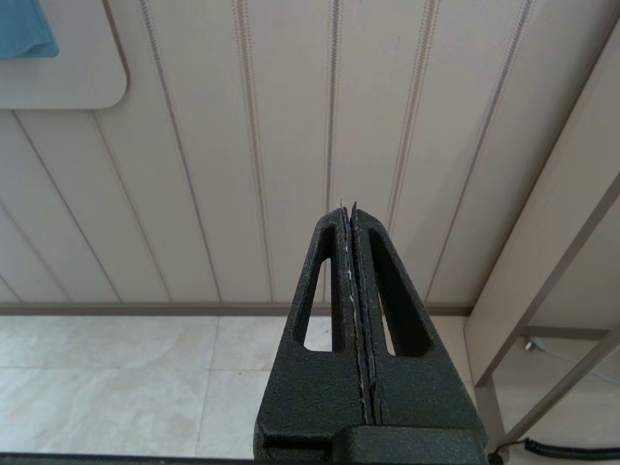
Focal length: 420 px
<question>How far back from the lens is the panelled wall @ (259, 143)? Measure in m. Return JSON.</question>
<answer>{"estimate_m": 0.672}</answer>
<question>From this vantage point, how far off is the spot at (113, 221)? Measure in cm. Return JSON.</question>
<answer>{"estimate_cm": 79.2}</answer>
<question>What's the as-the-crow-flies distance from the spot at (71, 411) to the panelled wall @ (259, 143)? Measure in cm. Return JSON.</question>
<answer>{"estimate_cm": 66.1}</answer>
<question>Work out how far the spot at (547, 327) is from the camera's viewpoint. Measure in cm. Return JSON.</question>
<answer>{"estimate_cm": 94.3}</answer>
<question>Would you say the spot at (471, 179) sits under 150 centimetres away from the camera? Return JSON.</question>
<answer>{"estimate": true}</answer>
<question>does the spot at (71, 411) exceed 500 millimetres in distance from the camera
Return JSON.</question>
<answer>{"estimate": true}</answer>
